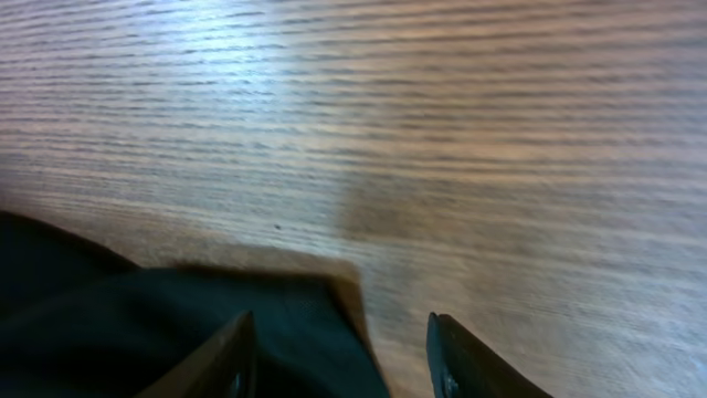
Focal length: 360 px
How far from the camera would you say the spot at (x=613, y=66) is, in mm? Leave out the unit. 79
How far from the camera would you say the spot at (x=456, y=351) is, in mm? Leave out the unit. 74
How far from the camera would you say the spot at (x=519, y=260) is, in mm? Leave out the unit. 99
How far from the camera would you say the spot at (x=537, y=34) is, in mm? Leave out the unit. 82
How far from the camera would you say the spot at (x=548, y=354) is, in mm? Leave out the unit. 105
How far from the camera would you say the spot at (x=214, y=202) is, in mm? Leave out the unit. 126
